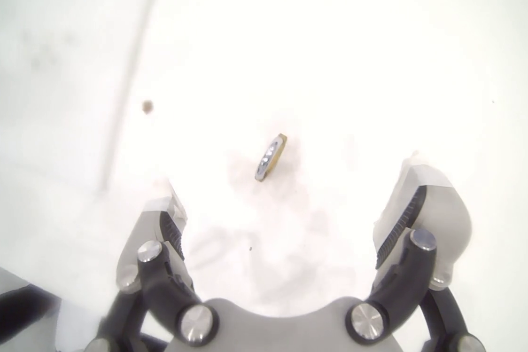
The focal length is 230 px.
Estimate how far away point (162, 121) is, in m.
0.227
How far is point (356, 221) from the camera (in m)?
0.235
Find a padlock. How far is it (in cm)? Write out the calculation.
Location: (271, 157)
Edge pixels: (258, 180), (283, 135)
Span in the image = √((283 - 258)² + (180 - 135)²) = 51 px
True span ≈ 5.2 cm
Distance = focal length × true span / span in the image = 230 × 5.2 / 51 = 23.5 cm
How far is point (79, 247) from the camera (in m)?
0.238
